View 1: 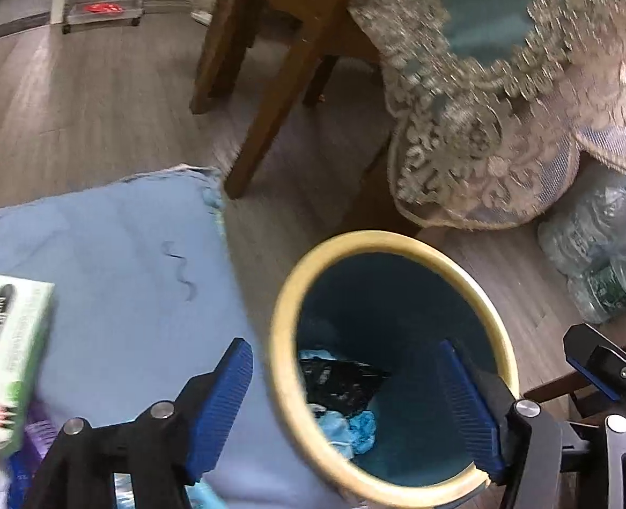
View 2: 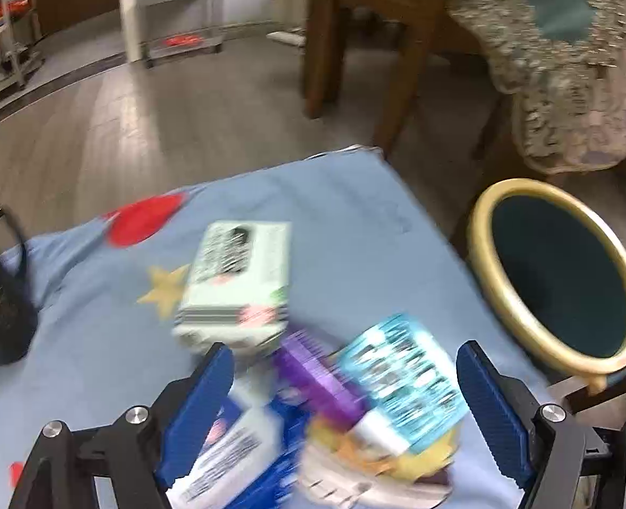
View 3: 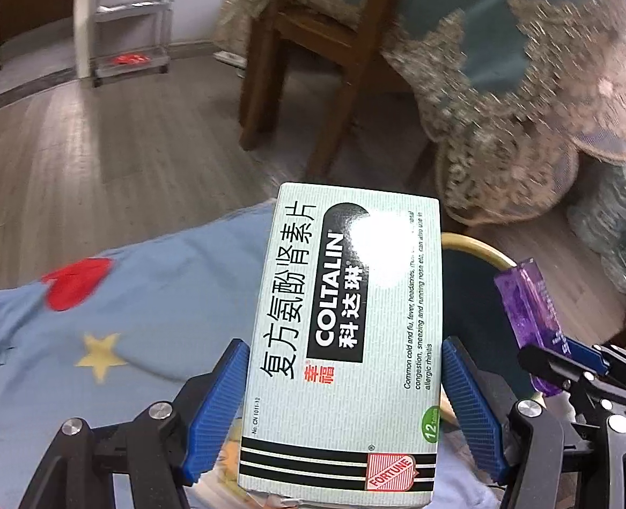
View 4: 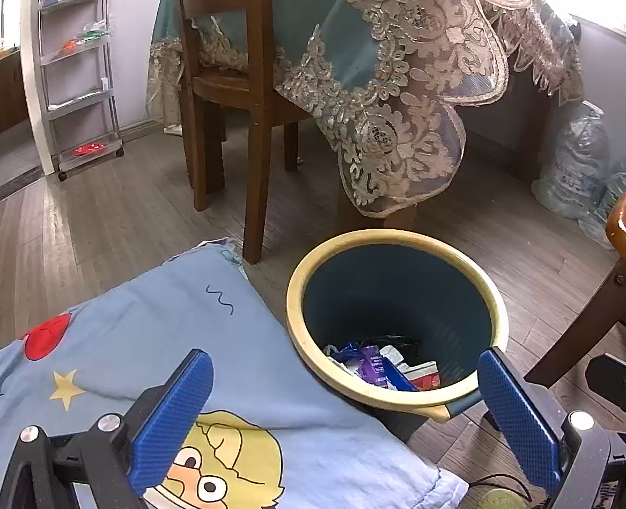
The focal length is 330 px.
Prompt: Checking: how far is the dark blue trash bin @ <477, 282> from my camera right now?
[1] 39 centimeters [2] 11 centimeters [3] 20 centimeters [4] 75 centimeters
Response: 1

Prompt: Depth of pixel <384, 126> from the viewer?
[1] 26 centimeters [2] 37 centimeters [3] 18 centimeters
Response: 2

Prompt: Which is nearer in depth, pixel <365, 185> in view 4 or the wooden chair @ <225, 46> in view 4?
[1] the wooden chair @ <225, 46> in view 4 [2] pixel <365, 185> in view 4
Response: 2

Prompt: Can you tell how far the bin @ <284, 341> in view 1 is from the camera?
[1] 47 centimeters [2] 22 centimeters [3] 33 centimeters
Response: 2

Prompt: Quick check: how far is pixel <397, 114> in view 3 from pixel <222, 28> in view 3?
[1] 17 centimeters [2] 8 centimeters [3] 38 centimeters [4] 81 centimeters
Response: 4

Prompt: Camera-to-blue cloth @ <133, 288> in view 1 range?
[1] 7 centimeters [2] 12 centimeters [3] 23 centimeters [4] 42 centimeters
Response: 3

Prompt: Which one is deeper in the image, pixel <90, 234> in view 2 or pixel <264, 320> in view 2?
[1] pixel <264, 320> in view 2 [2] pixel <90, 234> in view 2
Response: 2

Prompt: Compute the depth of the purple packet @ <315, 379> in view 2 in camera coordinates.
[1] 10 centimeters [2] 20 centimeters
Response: 2

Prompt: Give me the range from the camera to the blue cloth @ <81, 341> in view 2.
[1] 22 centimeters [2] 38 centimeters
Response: 1

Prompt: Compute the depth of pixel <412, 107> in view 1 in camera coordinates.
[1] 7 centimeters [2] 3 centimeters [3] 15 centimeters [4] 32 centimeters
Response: 4

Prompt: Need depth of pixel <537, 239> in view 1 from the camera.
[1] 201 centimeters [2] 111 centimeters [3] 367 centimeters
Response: 2

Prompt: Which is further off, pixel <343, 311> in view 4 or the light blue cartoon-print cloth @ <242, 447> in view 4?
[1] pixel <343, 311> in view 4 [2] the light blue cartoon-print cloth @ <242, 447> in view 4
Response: 1

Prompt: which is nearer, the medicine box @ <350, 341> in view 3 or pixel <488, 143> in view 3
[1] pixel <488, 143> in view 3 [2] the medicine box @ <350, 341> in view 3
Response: 2

